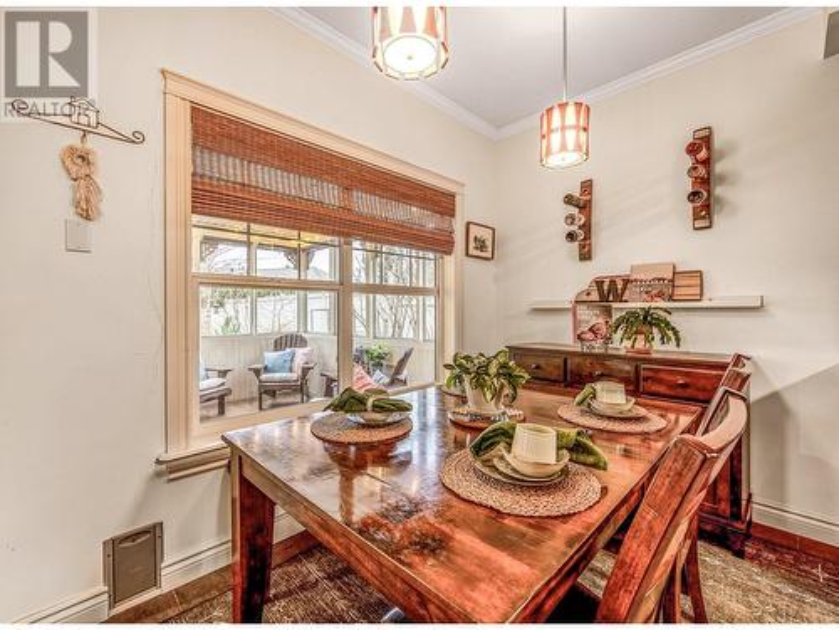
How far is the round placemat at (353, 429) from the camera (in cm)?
124.0
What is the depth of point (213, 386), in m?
1.881
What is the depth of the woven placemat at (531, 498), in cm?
84.9
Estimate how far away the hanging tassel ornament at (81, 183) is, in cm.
141.6
